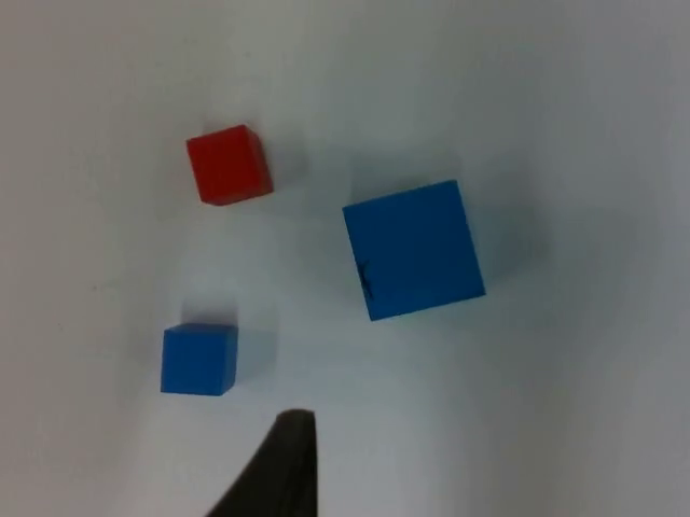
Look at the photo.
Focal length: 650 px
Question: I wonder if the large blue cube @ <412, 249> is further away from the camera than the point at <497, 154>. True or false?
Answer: False.

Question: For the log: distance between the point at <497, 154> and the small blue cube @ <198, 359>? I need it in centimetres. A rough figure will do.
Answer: About 17 cm apart.

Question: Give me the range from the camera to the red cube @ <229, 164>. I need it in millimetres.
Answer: It's about 298 mm away.

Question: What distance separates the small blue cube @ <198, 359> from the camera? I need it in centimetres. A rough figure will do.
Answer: Around 30 cm.

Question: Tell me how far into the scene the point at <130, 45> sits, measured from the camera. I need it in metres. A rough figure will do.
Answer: Estimated at 0.33 m.

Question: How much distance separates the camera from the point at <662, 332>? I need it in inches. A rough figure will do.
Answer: The camera is 12 in from the point at <662, 332>.

